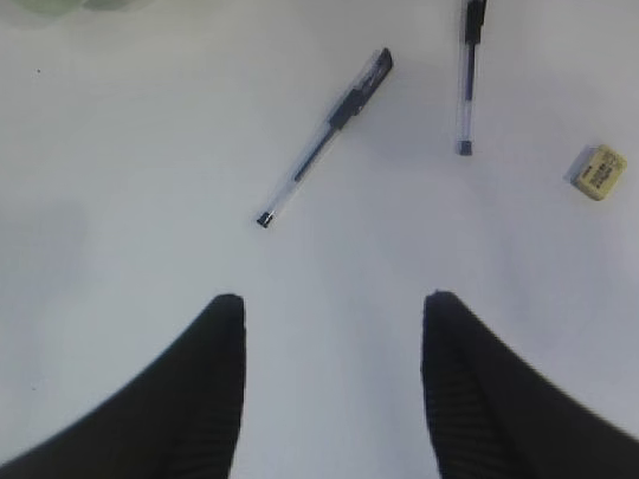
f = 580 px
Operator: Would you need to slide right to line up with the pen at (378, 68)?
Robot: yes
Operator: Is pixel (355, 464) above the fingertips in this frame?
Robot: no
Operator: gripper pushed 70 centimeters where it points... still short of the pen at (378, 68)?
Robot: no
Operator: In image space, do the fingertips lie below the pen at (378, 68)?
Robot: yes
